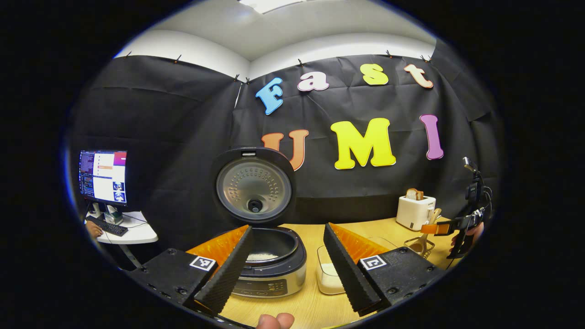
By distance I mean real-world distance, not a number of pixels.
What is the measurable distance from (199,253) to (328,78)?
3.455 ft

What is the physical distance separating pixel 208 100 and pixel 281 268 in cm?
117.1

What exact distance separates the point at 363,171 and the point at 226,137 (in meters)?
0.955

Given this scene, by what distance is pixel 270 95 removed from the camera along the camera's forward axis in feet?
3.115

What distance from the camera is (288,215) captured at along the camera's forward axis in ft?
1.223

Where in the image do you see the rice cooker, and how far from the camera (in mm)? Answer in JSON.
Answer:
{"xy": [269, 262], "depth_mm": 191}

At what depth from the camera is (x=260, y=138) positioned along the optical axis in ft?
3.103

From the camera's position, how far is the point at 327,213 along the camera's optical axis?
723 mm

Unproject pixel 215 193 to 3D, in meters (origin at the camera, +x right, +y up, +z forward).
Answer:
(-0.192, -0.081, 0.337)

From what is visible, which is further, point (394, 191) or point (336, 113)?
point (336, 113)

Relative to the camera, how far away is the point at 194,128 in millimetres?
809

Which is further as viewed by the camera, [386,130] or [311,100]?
[311,100]

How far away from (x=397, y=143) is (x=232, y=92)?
49.86 inches

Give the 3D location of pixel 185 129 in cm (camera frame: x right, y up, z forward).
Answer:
(-68.7, 27.4, 75.5)

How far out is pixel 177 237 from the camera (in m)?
0.620

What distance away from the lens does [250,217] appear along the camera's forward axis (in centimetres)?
36.5

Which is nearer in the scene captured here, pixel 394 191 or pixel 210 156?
pixel 394 191

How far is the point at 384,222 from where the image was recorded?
0.587m
